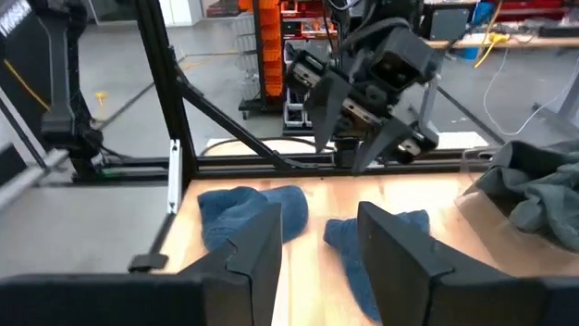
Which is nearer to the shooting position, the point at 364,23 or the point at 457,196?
the point at 364,23

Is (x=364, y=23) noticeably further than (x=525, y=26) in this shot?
No

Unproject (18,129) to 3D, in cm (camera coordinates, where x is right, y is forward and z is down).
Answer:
(-188.2, 205.6, -23.5)

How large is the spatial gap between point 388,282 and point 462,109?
330.2cm

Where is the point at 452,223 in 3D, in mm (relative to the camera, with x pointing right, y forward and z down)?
(301, 551, 112)

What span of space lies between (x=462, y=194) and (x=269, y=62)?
2255mm

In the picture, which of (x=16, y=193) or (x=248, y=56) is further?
(x=248, y=56)

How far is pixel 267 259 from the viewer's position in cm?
7.6

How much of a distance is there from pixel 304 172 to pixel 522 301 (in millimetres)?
645

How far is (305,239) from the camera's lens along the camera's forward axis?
0.534 metres

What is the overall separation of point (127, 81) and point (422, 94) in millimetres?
3430

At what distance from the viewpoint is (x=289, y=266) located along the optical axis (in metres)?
0.488

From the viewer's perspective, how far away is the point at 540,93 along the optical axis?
10.298ft

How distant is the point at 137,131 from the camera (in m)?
2.598

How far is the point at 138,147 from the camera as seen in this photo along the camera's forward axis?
2.370m

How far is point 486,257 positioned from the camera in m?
0.488

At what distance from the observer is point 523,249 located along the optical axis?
48.5 centimetres

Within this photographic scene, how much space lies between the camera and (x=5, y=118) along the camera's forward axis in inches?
77.70

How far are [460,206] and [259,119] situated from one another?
2287 mm

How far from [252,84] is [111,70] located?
2.515 m

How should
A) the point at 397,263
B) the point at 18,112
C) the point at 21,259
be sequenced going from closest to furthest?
the point at 397,263
the point at 21,259
the point at 18,112

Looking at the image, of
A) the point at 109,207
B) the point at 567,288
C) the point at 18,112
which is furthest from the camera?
the point at 18,112

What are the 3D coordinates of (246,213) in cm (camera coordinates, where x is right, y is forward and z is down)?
(-7.4, 51.2, 8.6)
